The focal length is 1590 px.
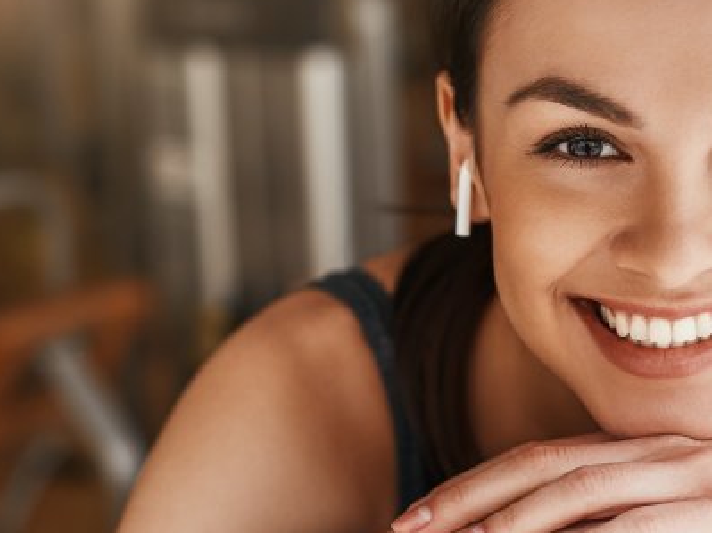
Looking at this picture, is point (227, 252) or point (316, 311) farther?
point (227, 252)

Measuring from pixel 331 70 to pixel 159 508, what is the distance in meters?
2.49

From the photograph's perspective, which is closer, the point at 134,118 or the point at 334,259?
the point at 334,259

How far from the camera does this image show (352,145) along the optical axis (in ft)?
11.7

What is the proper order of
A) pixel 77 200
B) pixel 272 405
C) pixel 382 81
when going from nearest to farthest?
pixel 272 405, pixel 382 81, pixel 77 200

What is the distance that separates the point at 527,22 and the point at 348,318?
332mm

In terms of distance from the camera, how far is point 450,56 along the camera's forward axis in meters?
1.04

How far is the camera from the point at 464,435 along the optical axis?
1.17m

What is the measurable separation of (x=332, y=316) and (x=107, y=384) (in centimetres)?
196

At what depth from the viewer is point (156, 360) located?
433 centimetres

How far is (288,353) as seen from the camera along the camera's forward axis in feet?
3.73

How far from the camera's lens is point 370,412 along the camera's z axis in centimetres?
116

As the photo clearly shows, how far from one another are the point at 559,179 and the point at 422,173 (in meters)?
4.92

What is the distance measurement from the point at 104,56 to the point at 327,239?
188cm

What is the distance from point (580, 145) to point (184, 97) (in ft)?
9.67

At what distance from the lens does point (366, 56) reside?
3469 mm

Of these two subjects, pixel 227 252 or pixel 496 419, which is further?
pixel 227 252

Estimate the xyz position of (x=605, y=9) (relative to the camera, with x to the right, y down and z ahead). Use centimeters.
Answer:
(14, -14, 87)

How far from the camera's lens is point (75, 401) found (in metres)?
2.76

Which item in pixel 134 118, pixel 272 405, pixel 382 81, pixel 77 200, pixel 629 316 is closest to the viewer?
pixel 629 316

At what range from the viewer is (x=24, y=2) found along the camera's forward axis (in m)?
5.87

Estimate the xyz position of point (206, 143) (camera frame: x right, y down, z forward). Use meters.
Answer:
(-0.35, -0.29, 3.78)

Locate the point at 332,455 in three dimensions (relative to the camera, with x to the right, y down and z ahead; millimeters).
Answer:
(-16, 134, 1125)
